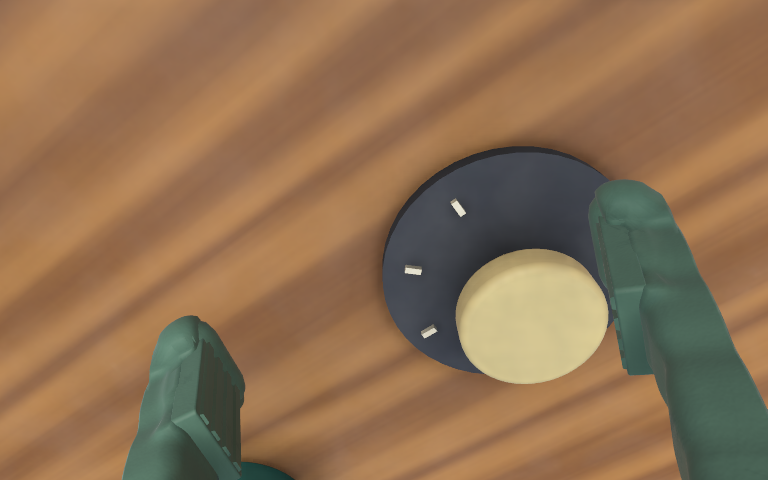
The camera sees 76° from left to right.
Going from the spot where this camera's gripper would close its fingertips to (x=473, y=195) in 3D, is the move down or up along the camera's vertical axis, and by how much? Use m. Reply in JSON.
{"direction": "up", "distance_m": 0.036}

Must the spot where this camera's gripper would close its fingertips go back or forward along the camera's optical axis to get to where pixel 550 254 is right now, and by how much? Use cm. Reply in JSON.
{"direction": "forward", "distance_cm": 7.8}

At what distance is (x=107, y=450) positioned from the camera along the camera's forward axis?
330mm

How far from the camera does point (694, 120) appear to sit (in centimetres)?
23.3

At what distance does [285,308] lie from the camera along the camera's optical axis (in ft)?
0.92

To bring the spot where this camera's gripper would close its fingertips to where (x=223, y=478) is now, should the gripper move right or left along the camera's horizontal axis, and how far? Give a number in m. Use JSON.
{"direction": "left", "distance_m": 0.040}

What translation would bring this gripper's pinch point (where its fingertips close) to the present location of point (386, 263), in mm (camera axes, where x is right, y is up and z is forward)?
(-3, 3, 119)

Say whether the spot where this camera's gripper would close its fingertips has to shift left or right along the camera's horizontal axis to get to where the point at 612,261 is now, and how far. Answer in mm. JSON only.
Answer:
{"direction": "right", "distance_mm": 40}

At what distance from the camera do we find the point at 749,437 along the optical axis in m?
0.06

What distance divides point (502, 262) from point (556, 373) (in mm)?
62

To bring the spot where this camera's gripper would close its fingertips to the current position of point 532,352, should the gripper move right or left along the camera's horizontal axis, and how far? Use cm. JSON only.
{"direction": "right", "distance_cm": 6.2}

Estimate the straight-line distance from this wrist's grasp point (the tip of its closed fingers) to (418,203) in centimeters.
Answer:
11.0

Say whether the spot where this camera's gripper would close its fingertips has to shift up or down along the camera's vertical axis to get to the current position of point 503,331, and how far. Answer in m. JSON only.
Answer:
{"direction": "down", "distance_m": 0.025}

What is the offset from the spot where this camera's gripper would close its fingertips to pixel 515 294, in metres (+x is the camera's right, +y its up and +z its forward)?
(0.051, -0.008, 0.074)

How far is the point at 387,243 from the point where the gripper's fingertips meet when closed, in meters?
0.12

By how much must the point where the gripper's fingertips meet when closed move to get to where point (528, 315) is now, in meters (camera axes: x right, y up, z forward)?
(0.058, -0.018, 0.079)

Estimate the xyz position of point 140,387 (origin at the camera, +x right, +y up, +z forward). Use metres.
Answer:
(-0.150, -0.091, 0.305)

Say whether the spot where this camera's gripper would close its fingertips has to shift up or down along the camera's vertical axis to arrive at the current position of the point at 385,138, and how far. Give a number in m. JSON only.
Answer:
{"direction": "up", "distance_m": 0.063}

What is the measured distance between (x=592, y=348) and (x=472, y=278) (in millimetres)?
63

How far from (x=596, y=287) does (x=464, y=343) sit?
6.1cm
